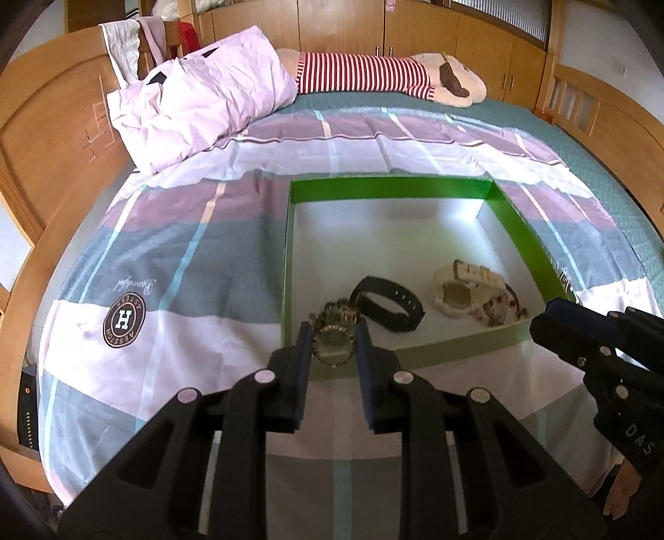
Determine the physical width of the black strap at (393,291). 6.6 cm
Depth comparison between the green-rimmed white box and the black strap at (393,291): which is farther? The green-rimmed white box
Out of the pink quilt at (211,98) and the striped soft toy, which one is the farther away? The striped soft toy
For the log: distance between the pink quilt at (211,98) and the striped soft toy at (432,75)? 81.2 cm
